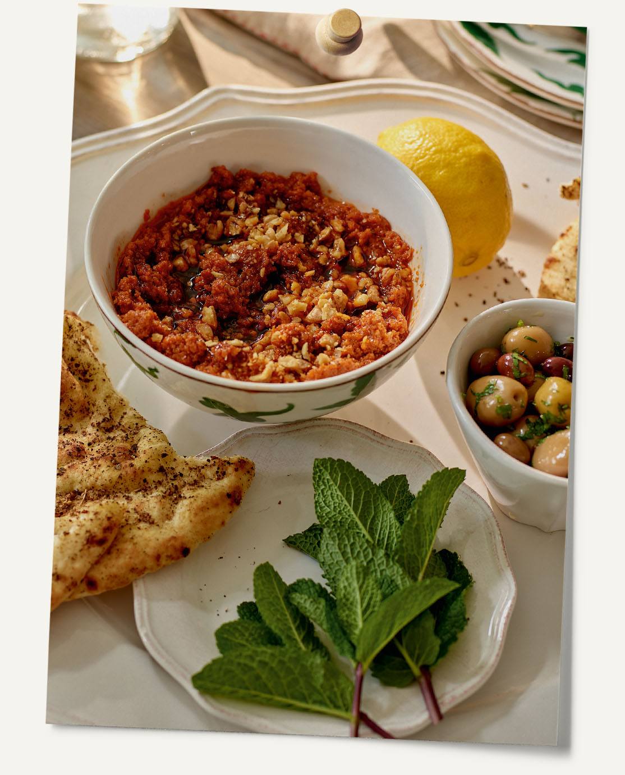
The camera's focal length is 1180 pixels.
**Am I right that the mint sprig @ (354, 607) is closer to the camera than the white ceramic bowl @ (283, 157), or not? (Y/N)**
Y

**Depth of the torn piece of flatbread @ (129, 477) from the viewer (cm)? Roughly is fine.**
47 centimetres

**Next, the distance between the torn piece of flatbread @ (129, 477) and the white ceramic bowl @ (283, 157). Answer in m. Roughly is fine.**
0.16 metres

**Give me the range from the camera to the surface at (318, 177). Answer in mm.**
531 millimetres

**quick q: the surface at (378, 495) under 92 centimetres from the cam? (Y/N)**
Y

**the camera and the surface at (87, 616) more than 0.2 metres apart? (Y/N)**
Y

